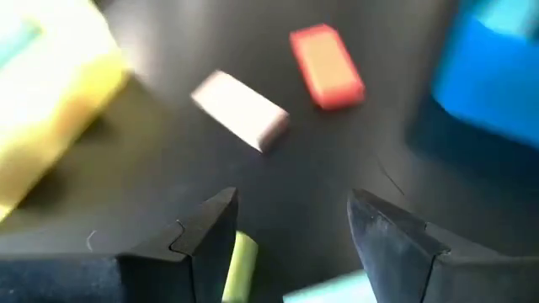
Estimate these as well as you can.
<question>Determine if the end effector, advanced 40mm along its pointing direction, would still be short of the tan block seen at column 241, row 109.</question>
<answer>Yes</answer>
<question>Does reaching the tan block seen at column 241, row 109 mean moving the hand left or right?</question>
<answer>left</answer>
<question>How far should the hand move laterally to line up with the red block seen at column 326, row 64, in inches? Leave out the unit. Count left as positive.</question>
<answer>-1.1</answer>
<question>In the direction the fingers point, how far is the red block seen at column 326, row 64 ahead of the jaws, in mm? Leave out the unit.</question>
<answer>104</answer>
